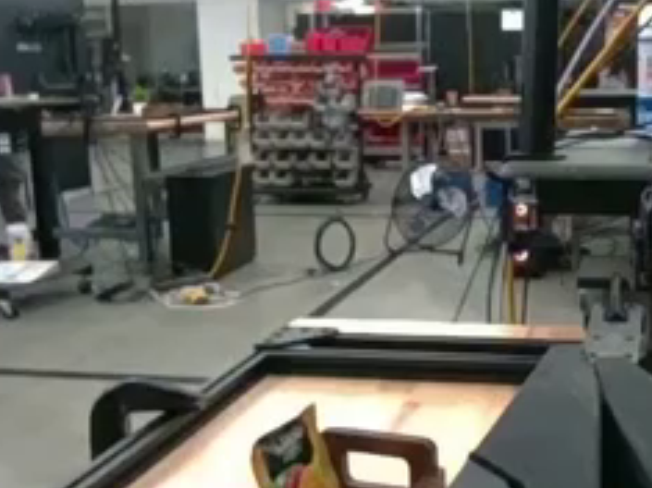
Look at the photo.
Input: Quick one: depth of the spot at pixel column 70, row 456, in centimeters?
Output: 250.5 cm
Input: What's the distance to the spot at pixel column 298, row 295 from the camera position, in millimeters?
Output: 3719 mm
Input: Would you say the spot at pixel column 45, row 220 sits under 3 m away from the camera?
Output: no
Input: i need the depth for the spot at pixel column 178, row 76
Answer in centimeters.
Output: 511.0 cm
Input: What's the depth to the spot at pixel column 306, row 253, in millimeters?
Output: 4327 mm
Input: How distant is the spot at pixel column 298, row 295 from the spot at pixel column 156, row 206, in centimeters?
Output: 94.8 cm
